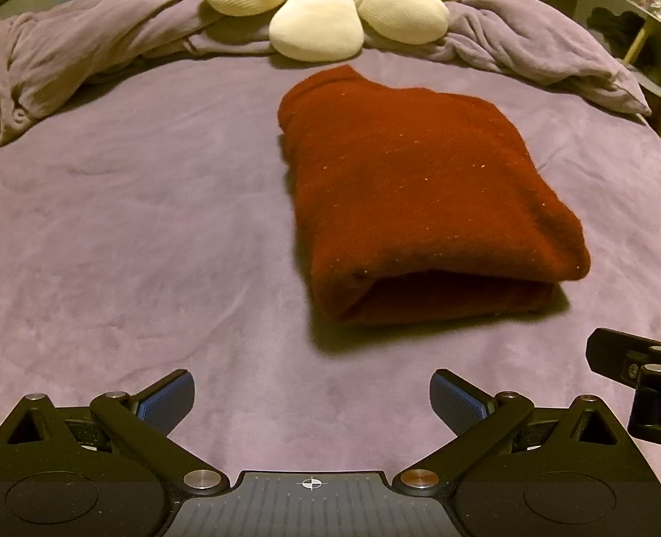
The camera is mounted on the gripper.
Point to a purple bed cover, then give the depth in cm.
Answer: column 113, row 234, 34 centimetres
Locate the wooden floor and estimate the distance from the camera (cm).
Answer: Can't see any wooden floor
Of the spot at column 122, row 243 and the spot at column 326, row 64, is the latter farther from the camera?
Answer: Yes
Can the camera see the dark red knitted garment right now?
Answer: Yes
